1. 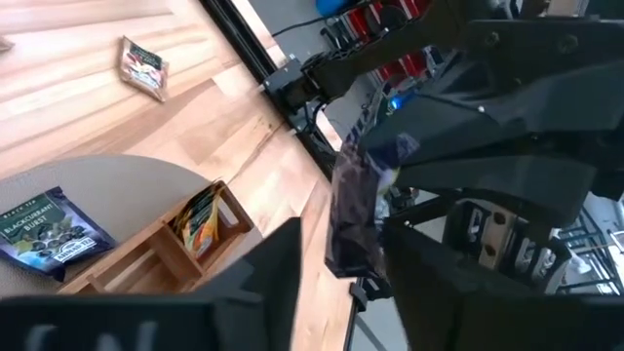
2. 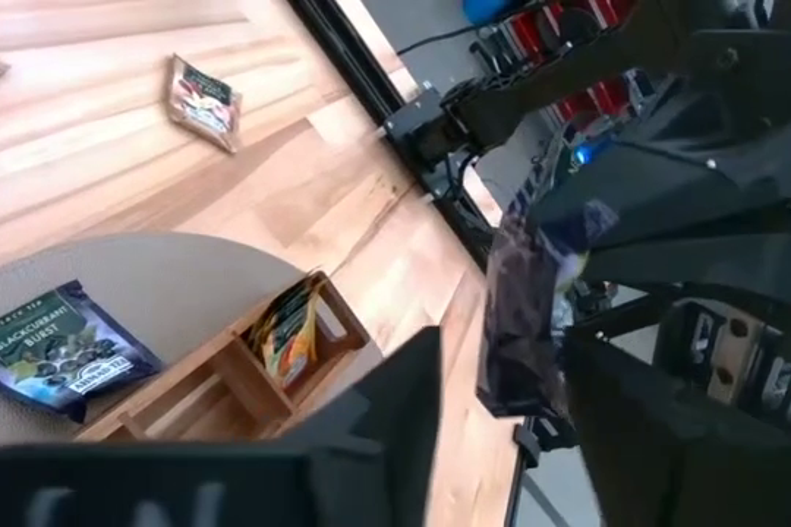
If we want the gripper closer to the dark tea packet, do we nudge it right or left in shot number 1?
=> Left
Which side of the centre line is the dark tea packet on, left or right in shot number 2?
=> Left
